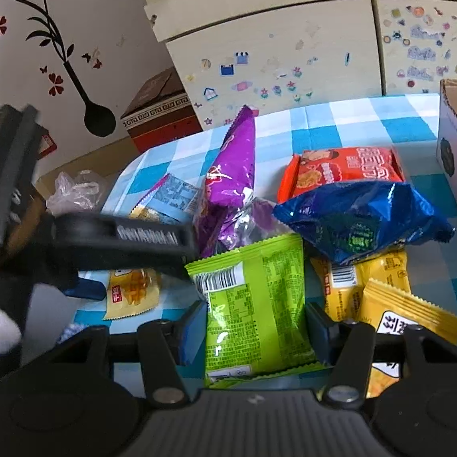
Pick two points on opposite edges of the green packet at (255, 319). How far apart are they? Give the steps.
True size ~ 6.0 cm
Edge pixels: (242, 247), (265, 373)
Size in pixels = sqrt((265 - 242)**2 + (373 - 247)**2) = 128 px
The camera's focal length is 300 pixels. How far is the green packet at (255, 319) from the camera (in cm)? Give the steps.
Depth = focal length * true size / size in pixels = 300 * 6.0 / 128 = 14.1 cm
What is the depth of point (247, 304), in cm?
13.4
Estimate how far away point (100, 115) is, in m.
0.85
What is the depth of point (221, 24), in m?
0.28
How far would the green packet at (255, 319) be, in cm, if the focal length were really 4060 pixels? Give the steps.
Depth = focal length * true size / size in pixels = 4060 * 6.0 / 128 = 190.3 cm
